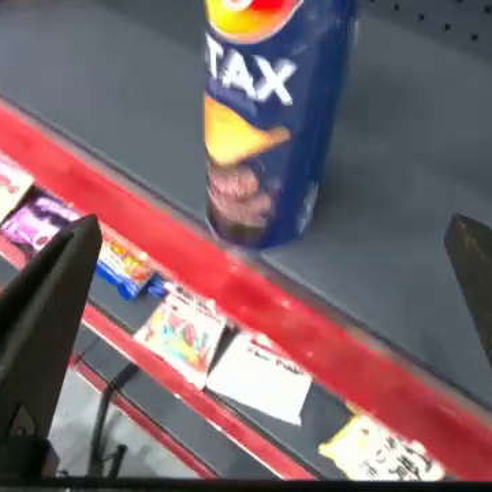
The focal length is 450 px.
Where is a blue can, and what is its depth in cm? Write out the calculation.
Pixel: (272, 123)
Edges: (203, 123), (332, 125)
Size in pixels = √((332 - 203)² + (125 - 123)²) = 129 px
True size ≈ 5.3 cm
Depth = focal length × true size / size in pixels = 450 × 5.3 / 129 = 18.5 cm
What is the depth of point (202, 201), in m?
0.29
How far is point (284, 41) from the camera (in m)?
0.14
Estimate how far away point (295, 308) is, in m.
0.26
